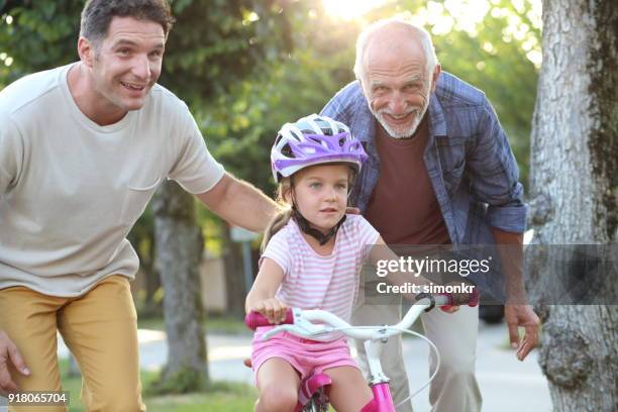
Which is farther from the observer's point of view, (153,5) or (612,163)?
(612,163)

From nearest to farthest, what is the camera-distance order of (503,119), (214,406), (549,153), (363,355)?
(363,355), (549,153), (214,406), (503,119)

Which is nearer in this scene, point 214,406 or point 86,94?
point 86,94

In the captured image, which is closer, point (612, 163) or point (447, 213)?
point (447, 213)

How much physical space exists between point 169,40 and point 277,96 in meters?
4.02

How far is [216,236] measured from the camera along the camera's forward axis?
36438mm

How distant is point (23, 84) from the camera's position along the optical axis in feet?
13.0

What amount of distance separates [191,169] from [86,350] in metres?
0.85

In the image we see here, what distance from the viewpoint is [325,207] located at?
3826 millimetres

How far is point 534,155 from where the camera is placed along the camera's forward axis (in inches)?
220

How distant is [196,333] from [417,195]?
7461 mm

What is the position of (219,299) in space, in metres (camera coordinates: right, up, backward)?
(-3.25, -3.40, -40.75)

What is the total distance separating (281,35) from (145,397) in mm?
4291

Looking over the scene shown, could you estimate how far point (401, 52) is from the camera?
13.4 feet

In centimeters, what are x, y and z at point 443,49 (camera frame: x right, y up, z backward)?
(217, 251, -1800)

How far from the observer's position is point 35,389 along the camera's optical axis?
389 centimetres

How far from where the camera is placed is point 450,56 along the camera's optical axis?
18.4 m

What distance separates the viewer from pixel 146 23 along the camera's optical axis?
3994mm

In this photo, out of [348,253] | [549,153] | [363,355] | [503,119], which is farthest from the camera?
[503,119]

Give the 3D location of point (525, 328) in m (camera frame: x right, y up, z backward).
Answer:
(0.88, -0.50, -4.54)

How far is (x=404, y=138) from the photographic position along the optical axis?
14.3ft

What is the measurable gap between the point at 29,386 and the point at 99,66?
115 cm

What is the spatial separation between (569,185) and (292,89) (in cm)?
1920
